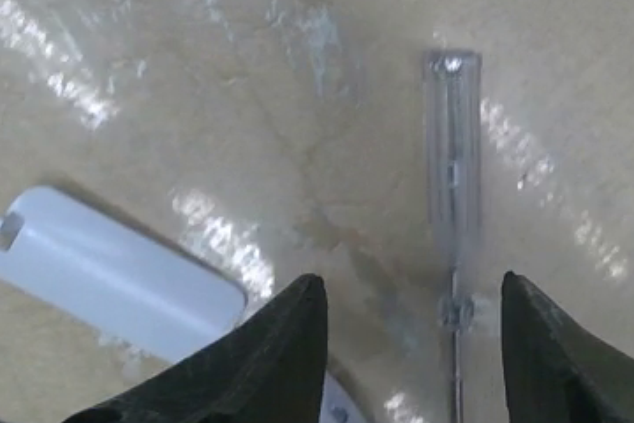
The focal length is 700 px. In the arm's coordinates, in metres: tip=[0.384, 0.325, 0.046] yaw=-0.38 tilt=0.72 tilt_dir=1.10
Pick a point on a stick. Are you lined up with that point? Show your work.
Stick: pixel (451, 178)
Spot straight below the gripper: (404, 255)
Gap right in the image ≈ 0.012 m
Gap up in the image ≈ 0.020 m
Image right, in the arm's axes = (cos(yaw), sin(yaw)) = (cos(-0.38), sin(-0.38)) = (0.929, -0.371)
Image up, in the arm's axes = (-sin(yaw), cos(yaw)) = (0.371, 0.929)
Move = gap right · image right + gap up · image up = 0.012 · (0.929, -0.371) + 0.020 · (0.371, 0.929) = (0.019, 0.014) m
New position = tip + move = (0.384, 0.325) + (0.019, 0.014) = (0.403, 0.339) m
Distance to move = √(0.019² + 0.014²) = 0.024 m
Lined up (within 0.02 m)? 0.024 ≥ 0.02, so no
